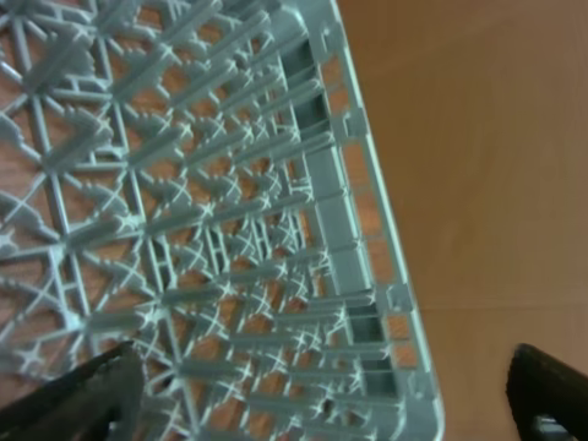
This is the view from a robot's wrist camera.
* **nearest to cam (pixel (161, 212)|pixel (381, 224)):** pixel (161, 212)
* **pixel (583, 196) observed depth:** 45.4cm
* **Euclidean distance pixel (472, 188) to pixel (583, 196):** 13.4cm
* **pixel (381, 224) / pixel (161, 212) distance:** 21.6cm
